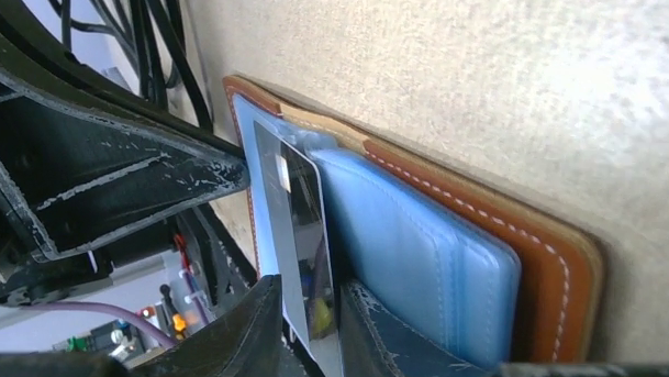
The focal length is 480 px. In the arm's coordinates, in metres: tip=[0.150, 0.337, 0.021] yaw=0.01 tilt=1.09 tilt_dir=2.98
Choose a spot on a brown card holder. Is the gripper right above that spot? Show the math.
Brown card holder: pixel (560, 253)
Spot straight below the gripper: (320, 284)
Offset right in the picture ≈ 0.062 m
Offset up in the picture ≈ 0.063 m
Picture right, in the arm's axes = (cos(yaw), sin(yaw)) = (cos(0.01), sin(0.01)) = (1.000, 0.010)
Picture up, in the arm's axes = (-sin(yaw), cos(yaw)) = (-0.010, 1.000)
Move = offset right · picture right + offset up · picture up = 0.062 · (1.000, 0.010) + 0.063 · (-0.010, 1.000) = (0.061, 0.064) m
Goal = tip + move = (0.150, 0.337) + (0.061, 0.064) = (0.211, 0.401) m
Distance to move = √(0.061² + 0.064²) = 0.088 m
Lined up (within 0.02 m)? 0.088 ≥ 0.02, so no
